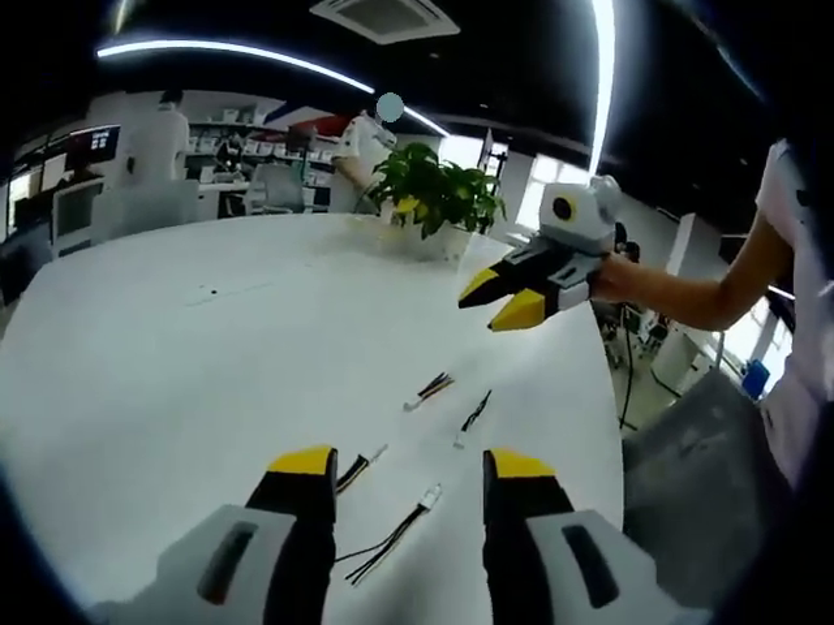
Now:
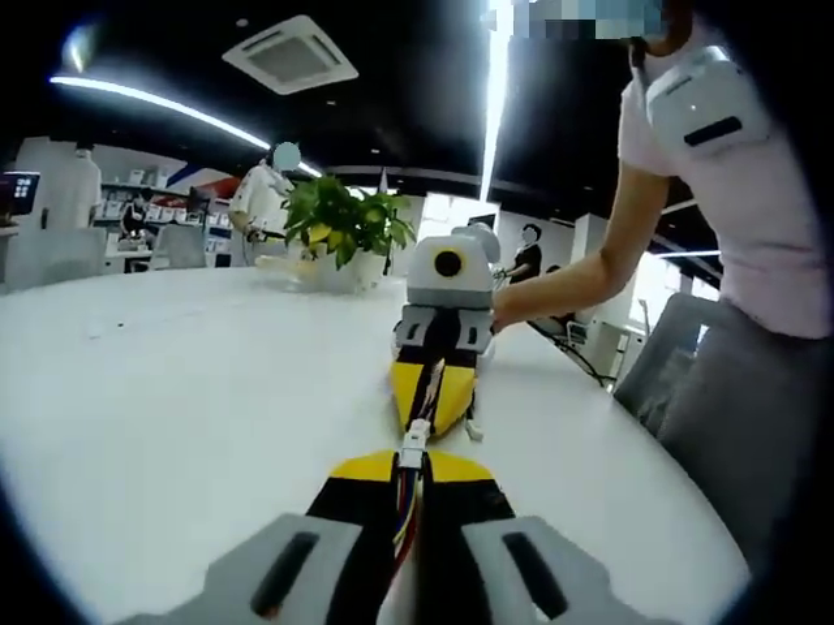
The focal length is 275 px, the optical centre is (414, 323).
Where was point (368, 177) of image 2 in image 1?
[476, 129]
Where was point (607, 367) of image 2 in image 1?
[676, 380]
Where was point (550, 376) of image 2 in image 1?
[573, 398]
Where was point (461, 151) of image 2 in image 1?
[572, 117]
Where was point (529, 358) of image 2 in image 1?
[568, 371]
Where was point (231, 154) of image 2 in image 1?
[333, 95]
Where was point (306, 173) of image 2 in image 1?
[412, 118]
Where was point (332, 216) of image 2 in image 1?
[421, 188]
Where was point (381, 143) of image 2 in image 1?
[489, 99]
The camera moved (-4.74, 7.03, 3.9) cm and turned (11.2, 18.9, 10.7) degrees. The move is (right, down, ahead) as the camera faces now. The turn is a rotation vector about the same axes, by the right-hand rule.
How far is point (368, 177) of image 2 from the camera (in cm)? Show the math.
Match in image 1: (476, 129)
Lens distortion: too large to triangulate
Estimated depth ≈ 517.3 cm
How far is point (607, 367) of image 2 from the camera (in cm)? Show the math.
Match in image 1: (676, 380)
Lens distortion: too large to triangulate
Estimated depth ≈ 322.4 cm
